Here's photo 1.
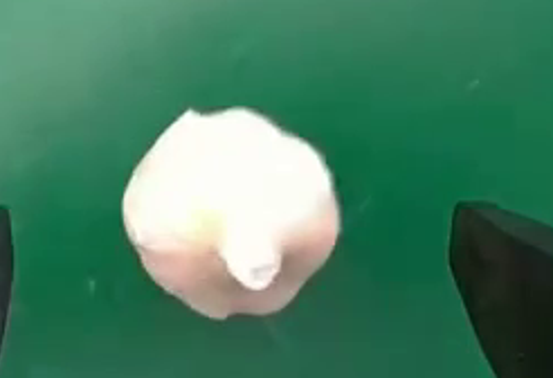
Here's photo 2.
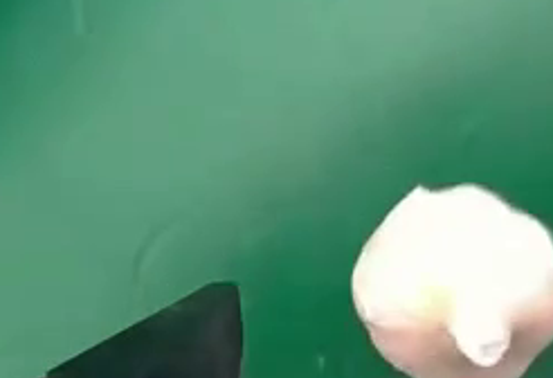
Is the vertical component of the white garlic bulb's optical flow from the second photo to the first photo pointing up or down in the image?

Up

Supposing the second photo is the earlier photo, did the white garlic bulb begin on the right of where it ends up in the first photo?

Yes

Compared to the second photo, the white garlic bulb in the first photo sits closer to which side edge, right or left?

Left

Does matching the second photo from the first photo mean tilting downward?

No

